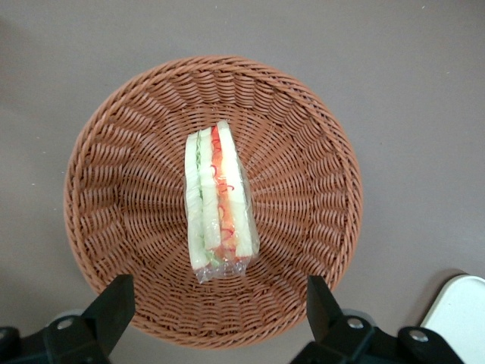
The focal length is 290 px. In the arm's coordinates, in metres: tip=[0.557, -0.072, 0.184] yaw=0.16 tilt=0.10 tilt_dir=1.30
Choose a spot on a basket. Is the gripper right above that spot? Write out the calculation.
Basket: at (303, 152)
Where the gripper would land: (224, 250)
Error right in the image ≈ 0.086 m
Error up in the image ≈ 0.077 m
Image right, in the arm's axes = (cos(yaw), sin(yaw)) = (cos(0.16), sin(0.16)) = (0.987, 0.159)
Image up, in the arm's axes = (-sin(yaw), cos(yaw)) = (-0.159, 0.987)
Move = error right × image right + error up × image up = 0.086 × (0.987, 0.159) + 0.077 × (-0.159, 0.987) = (0.073, 0.090) m
Target = tip + move = (0.557, -0.072) + (0.073, 0.090) = (0.630, 0.018) m
Distance to move = √(0.073² + 0.090²) = 0.116 m
Lined up (within 0.02 m)? 0.116 ≥ 0.02, so no
